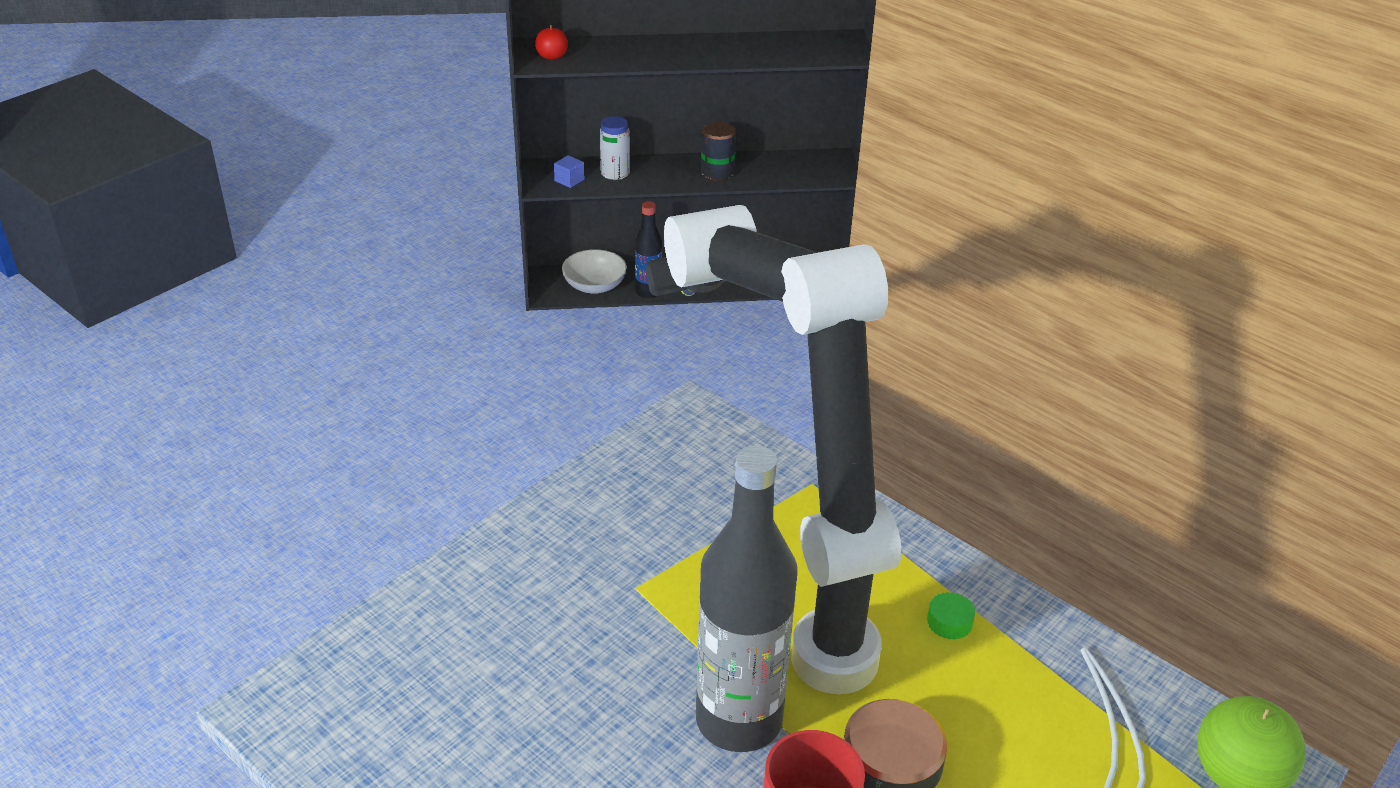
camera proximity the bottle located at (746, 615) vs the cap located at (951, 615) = The bottle.
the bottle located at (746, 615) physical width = 7.4 centimeters.
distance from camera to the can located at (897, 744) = 115.8 centimeters.
